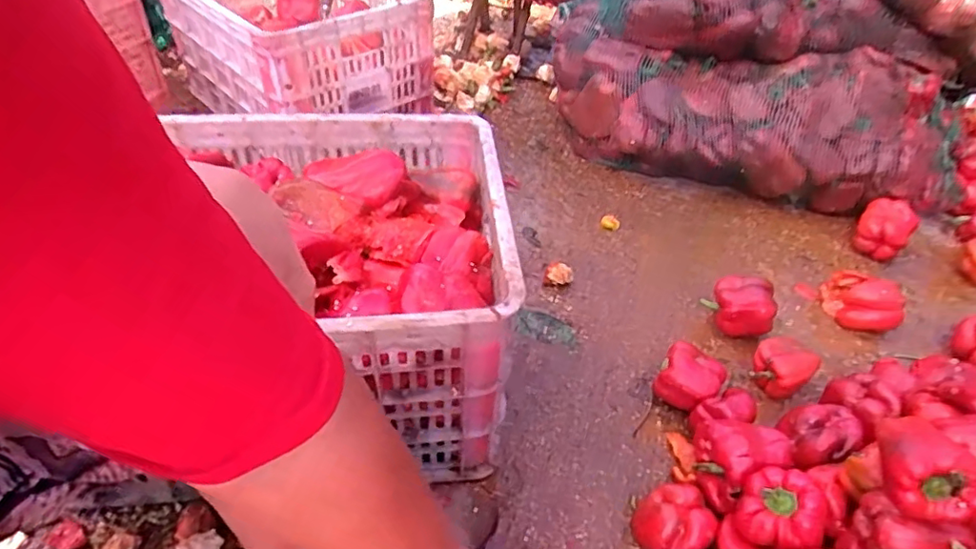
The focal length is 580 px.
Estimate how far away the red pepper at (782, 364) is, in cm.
81.0
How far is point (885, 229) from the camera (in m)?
1.01
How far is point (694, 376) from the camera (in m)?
0.74
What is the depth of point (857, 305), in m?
0.89
